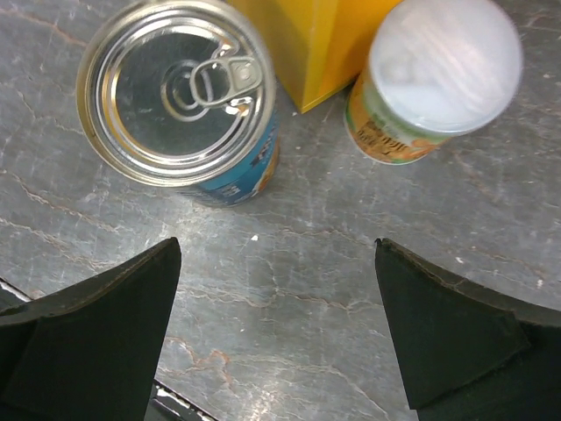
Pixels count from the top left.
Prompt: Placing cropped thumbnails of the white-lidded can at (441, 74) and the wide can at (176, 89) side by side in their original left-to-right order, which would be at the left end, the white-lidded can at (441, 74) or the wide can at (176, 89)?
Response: the wide can

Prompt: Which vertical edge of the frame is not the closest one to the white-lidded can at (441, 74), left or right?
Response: left

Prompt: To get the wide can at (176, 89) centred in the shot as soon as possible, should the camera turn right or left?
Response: left

